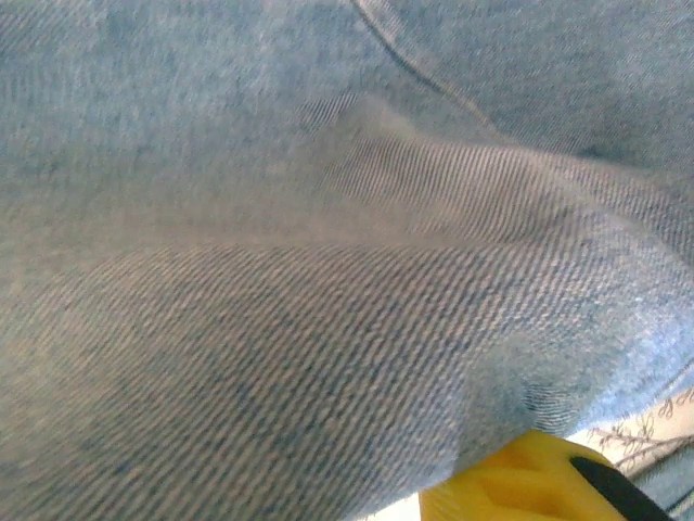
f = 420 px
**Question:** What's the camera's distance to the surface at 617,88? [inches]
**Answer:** Approximately 6in.

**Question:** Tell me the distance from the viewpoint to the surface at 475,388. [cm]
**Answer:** It's roughly 7cm from the lens.

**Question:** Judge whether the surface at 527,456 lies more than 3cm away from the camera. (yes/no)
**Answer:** yes

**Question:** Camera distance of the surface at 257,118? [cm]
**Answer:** Close to 13cm.

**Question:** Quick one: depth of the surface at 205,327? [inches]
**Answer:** About 3in.

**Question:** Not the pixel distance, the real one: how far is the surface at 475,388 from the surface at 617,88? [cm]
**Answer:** About 15cm.

